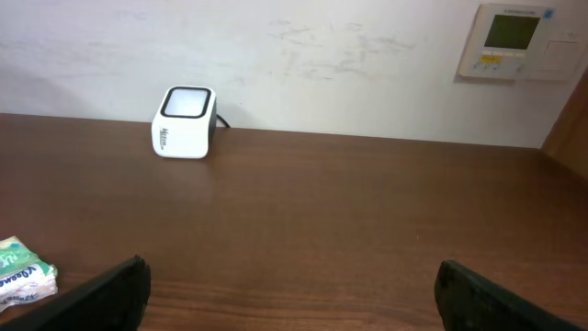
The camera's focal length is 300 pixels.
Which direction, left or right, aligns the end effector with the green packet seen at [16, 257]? left
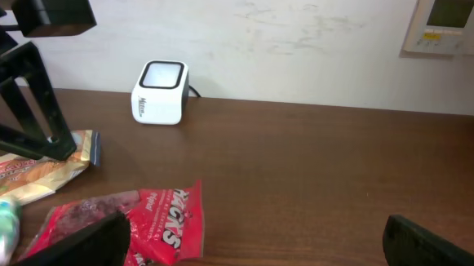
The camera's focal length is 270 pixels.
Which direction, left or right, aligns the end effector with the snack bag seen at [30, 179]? left
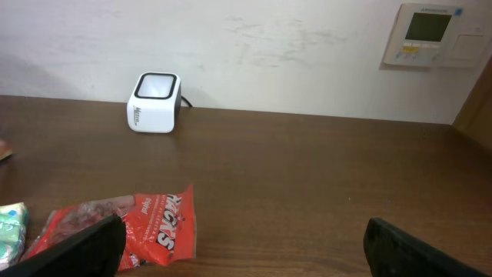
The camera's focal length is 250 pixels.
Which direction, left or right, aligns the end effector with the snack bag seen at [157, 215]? left
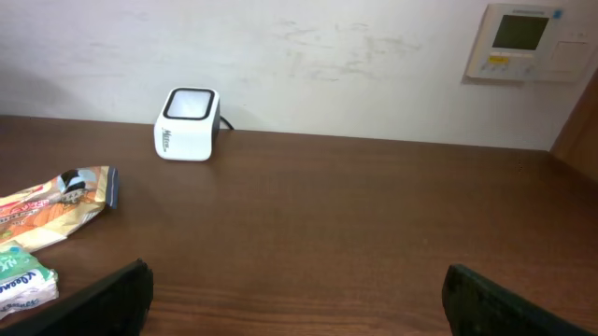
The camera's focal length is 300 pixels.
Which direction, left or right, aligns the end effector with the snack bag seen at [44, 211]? left
